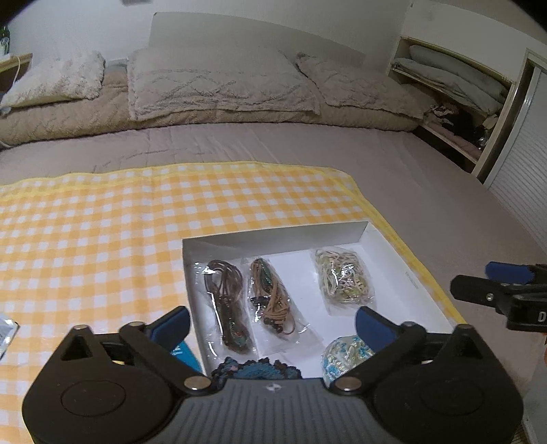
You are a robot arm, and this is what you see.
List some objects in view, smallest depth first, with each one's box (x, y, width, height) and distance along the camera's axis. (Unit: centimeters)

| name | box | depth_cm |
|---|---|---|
| bag of rubber bands | [247, 258, 75, 98] | 28.2 |
| dark brown cord bundle | [204, 260, 48, 93] | 30.7 |
| brown cord bundle | [251, 258, 45, 77] | 31.2 |
| bag of rubber bands | [313, 247, 61, 68] | 33.5 |
| white cardboard box | [182, 221, 271, 156] | 36.8 |
| beige pillow | [128, 44, 191, 77] | 61.4 |
| beige pillow | [297, 53, 126, 66] | 91.0 |

